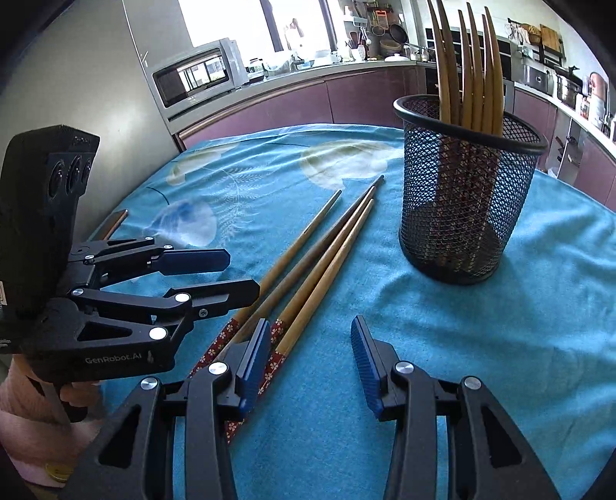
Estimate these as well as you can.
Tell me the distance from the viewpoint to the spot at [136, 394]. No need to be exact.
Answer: Its depth is about 6 centimeters.
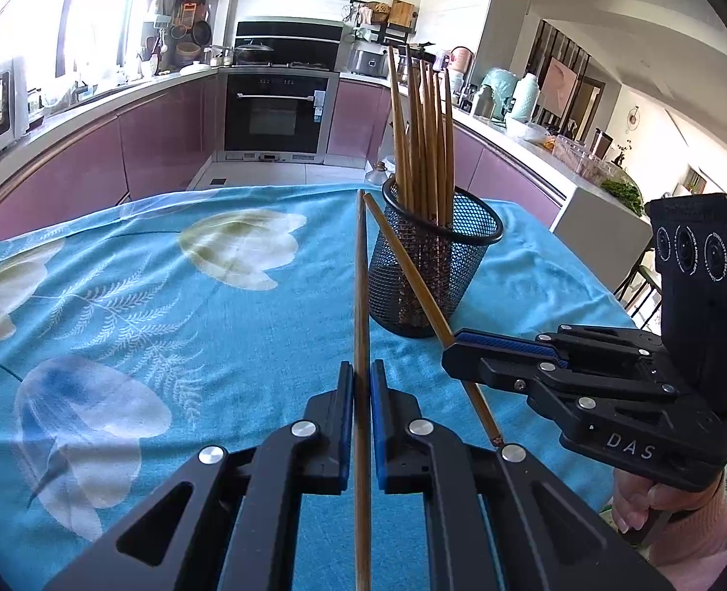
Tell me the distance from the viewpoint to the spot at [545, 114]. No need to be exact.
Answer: Its depth is about 264 centimeters.
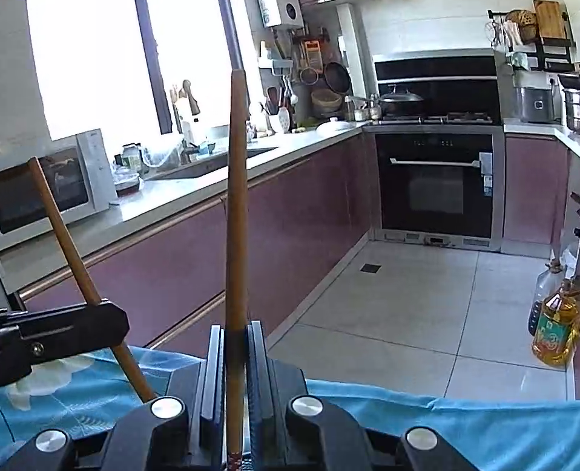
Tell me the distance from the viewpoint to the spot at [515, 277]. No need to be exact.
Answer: Its depth is about 185 centimeters.
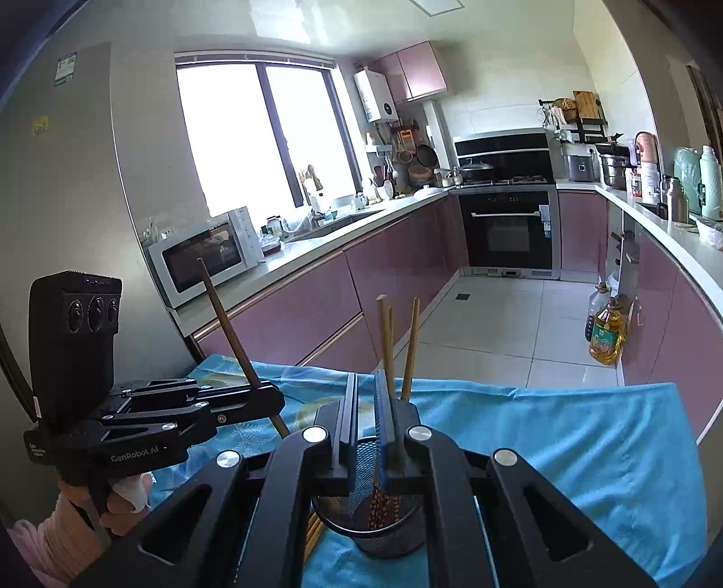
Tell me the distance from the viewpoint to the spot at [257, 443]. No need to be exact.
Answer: Its depth is about 35 centimeters.
